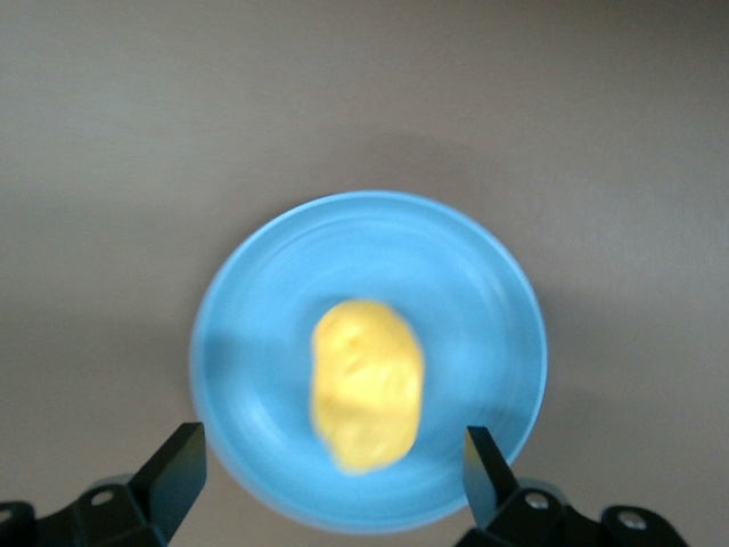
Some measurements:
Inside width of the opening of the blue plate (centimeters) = 18.9
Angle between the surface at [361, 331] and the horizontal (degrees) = 34
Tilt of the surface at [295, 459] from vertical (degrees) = 80
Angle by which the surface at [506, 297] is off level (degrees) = 15
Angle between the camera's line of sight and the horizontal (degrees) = 85
